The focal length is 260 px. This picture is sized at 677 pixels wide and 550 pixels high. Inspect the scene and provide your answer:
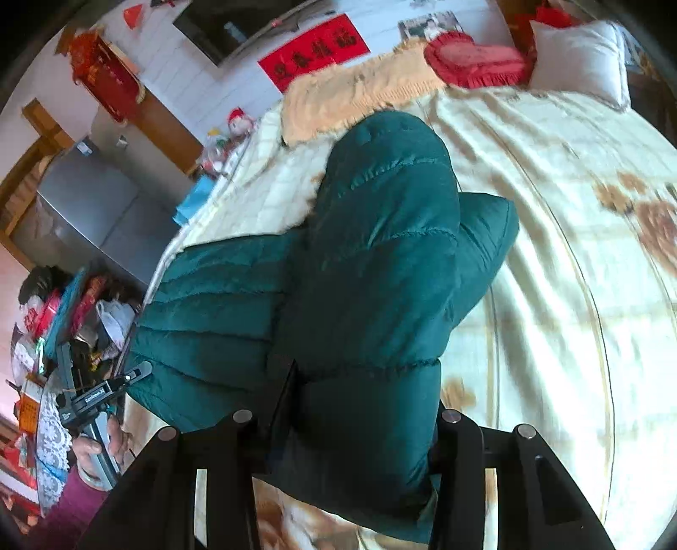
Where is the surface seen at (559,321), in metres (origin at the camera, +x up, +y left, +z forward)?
(-0.017, -0.174, 0.154)

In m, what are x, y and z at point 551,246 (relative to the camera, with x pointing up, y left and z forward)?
(0.051, -0.200, 0.185)

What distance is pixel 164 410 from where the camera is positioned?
22.2cm

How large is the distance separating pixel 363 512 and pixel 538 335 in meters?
0.175

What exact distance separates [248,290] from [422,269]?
0.600ft

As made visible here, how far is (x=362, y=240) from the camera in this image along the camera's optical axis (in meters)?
0.120

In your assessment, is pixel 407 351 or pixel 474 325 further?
pixel 474 325

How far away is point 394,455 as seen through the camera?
7.0 cm

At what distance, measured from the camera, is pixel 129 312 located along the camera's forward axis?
1.322m

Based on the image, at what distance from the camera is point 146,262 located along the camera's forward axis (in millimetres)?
1411

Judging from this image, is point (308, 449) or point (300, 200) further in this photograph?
point (300, 200)

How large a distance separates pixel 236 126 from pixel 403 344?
1470mm

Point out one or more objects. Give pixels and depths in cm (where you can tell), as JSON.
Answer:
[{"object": "red heart cushion", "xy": [474, 59]}, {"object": "grey cabinet", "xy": [85, 212]}, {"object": "white pillow", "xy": [580, 59]}, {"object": "tan fringed blanket", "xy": [360, 89], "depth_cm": 71.0}]

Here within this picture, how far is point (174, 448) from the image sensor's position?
56 mm

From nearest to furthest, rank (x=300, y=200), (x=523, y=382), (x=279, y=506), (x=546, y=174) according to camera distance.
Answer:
(x=523, y=382) < (x=279, y=506) < (x=546, y=174) < (x=300, y=200)

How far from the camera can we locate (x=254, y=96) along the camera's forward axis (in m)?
1.005

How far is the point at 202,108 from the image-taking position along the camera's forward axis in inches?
41.13

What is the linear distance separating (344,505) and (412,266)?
0.096 m
